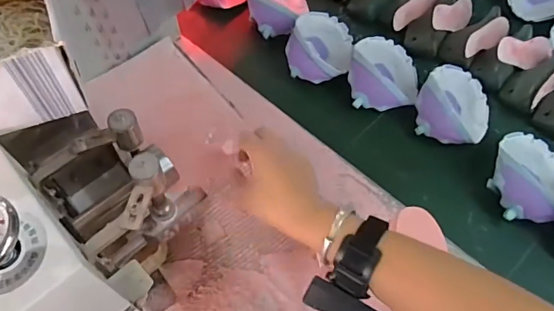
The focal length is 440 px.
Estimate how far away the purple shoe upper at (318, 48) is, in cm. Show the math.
Opposite edges: (317, 12), (317, 84)
Real size ≈ 13.5 cm
Size in pixels = 84 - 12 = 72 px
Distance = focal length * real size / size in pixels = 440 * 13.5 / 72 = 82.5 cm
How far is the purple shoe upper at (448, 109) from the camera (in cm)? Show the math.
Opposite edges: (451, 65), (451, 144)
Real size ≈ 13.6 cm
Size in pixels = 144 - 65 = 79 px
Distance = focal length * real size / size in pixels = 440 * 13.6 / 79 = 75.7 cm
